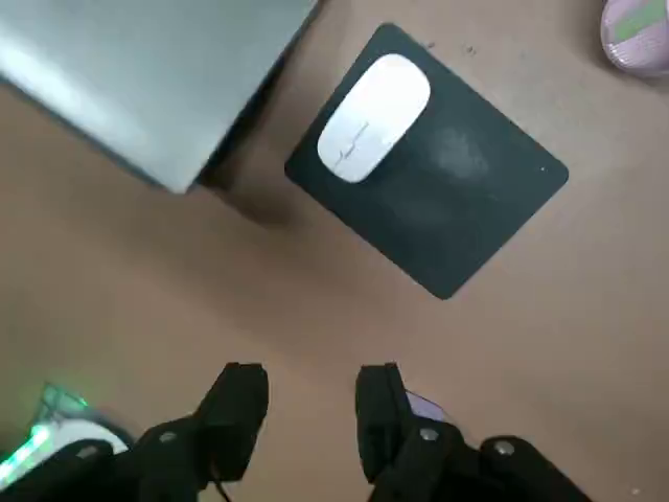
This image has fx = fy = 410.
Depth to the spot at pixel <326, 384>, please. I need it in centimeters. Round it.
46 centimeters

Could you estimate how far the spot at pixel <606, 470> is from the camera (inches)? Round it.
17 inches

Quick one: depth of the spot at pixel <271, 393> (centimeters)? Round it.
48 centimeters

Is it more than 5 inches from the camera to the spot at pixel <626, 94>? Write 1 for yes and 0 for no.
1

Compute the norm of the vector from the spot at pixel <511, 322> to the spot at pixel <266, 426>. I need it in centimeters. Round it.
31 centimeters

